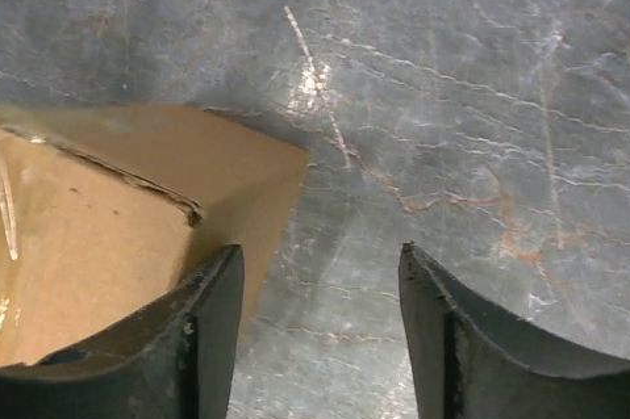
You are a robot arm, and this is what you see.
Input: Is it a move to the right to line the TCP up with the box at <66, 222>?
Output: no
